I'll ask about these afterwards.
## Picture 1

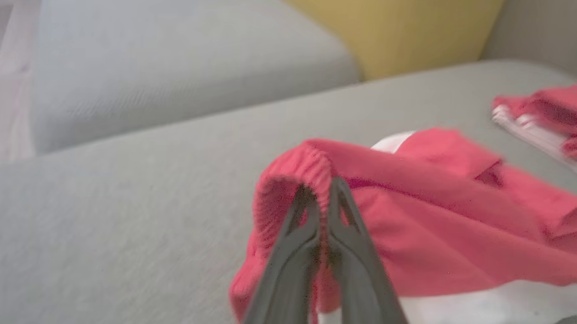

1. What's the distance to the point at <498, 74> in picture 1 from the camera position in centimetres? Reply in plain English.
Roughly 50.7 cm from the viewpoint.
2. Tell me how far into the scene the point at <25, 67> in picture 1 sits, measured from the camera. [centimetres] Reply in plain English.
The depth is 120.9 cm.
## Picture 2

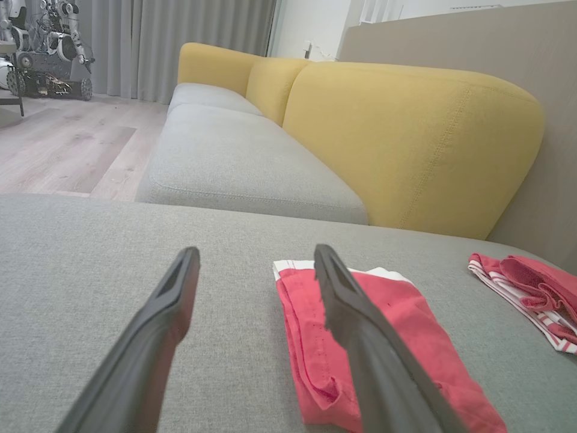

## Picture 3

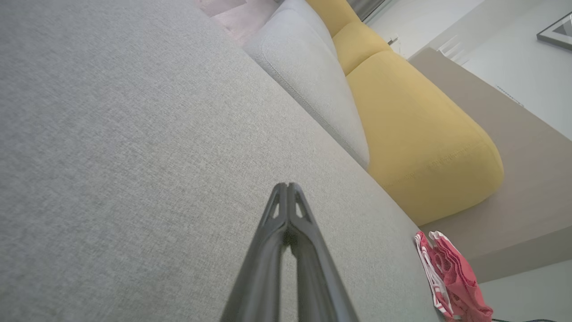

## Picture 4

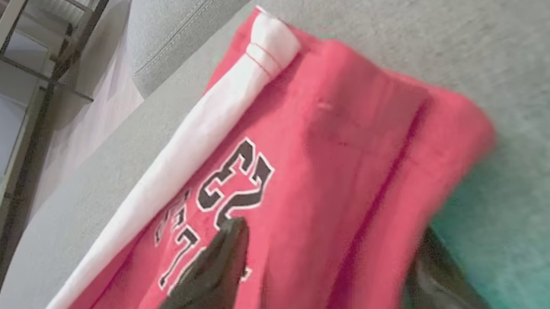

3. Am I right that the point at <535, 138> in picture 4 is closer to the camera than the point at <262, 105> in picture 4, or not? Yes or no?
yes
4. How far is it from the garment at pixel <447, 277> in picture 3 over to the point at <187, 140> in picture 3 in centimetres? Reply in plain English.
Around 50.9 cm, point to point.
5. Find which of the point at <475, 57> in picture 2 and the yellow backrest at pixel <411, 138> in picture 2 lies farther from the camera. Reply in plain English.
The point at <475, 57> in picture 2, by depth.
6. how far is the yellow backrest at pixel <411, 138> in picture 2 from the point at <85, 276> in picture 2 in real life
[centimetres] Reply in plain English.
Best guess: 71.3 cm.
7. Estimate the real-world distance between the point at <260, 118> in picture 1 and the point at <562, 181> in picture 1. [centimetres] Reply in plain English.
roughly 32.5 cm
